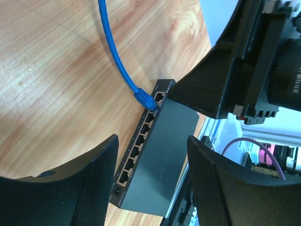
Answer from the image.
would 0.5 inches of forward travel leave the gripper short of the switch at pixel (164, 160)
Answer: Yes
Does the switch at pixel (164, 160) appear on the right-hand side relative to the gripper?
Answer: Yes
